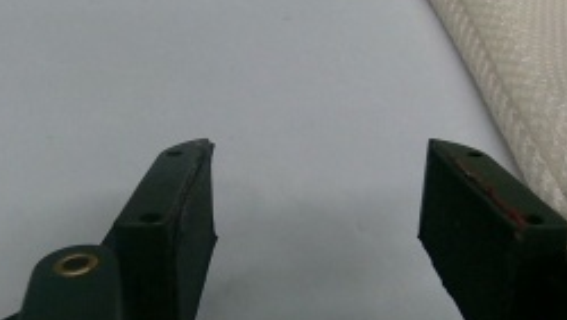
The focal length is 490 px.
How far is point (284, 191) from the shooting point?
137 mm

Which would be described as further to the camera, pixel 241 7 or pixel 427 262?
pixel 241 7

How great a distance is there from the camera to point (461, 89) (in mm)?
175

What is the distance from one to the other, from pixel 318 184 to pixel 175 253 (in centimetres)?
7.3

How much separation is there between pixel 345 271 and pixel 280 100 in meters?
0.058

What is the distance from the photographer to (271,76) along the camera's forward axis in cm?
16.3

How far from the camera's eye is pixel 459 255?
0.290ft

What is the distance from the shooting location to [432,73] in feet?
0.580

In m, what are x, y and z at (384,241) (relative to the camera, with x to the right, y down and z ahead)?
(0.027, 0.022, 0.133)

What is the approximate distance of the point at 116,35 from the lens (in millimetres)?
161

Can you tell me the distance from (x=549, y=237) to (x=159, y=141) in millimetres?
101

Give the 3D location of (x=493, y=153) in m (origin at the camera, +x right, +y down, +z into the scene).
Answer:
(0.067, -0.002, 0.159)

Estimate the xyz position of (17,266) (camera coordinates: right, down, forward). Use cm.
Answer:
(-6.1, 2.5, 11.2)

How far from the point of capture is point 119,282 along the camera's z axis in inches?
2.52

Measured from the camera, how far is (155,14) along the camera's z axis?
17.0 centimetres

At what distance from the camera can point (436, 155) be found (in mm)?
96

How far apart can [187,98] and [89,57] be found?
34 mm

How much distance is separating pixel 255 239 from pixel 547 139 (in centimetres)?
10.0

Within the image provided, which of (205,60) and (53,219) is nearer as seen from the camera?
(53,219)

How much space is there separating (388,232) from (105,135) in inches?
3.28
